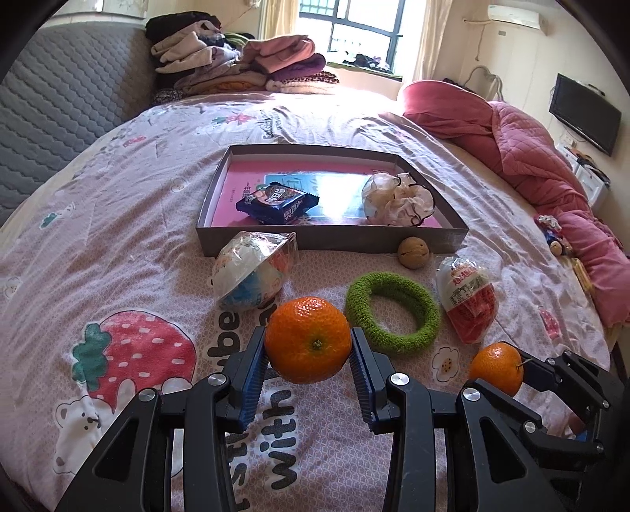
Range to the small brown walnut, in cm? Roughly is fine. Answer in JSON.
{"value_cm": 22}
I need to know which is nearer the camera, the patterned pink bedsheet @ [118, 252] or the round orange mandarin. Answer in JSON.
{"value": "round orange mandarin"}
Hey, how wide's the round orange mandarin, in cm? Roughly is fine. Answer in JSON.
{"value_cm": 4}
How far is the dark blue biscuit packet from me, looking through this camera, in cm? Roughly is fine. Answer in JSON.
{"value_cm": 24}
